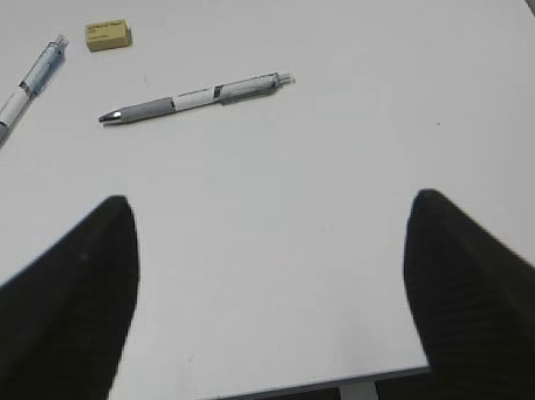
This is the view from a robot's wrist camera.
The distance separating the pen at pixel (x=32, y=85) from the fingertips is thirty-seven centimetres.
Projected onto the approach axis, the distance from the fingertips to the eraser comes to thirty-five centimetres.
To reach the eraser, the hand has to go left.
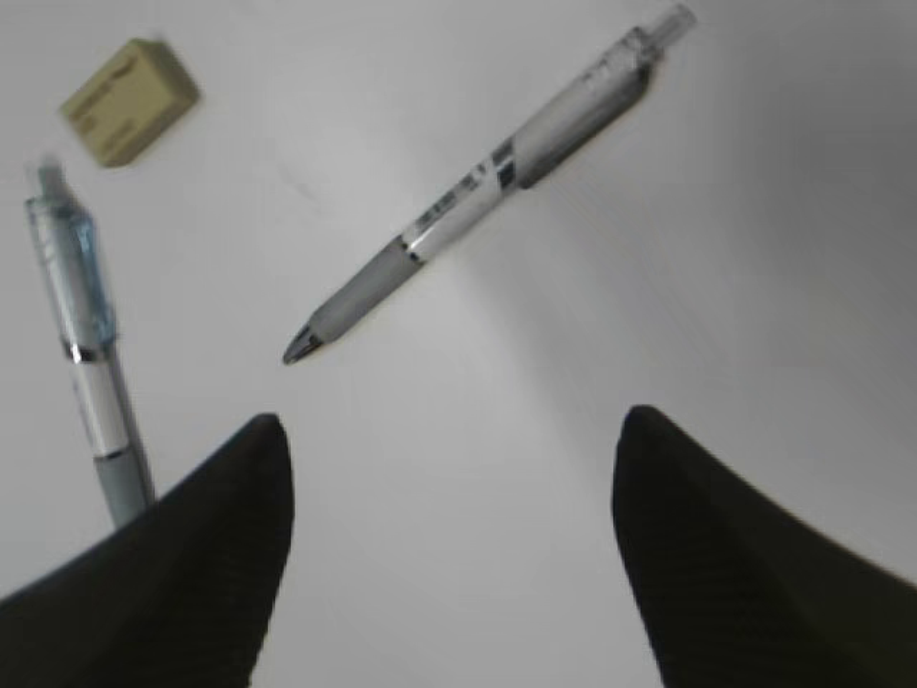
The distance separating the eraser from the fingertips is fifteen centimetres.
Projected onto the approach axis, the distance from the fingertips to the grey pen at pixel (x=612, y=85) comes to nine centimetres.
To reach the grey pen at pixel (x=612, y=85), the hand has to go right.
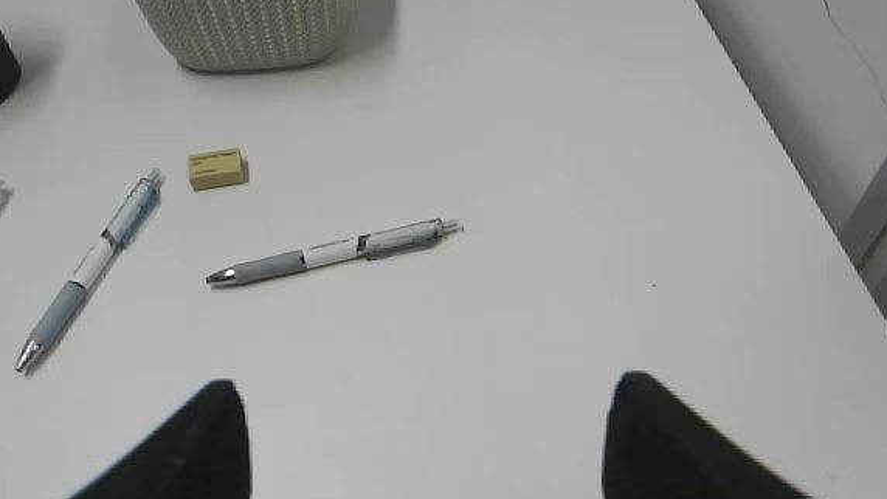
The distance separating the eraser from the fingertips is thirty-eight centimetres.
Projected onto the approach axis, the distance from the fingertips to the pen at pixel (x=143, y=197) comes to thirty-four centimetres.
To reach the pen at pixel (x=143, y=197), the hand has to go left.
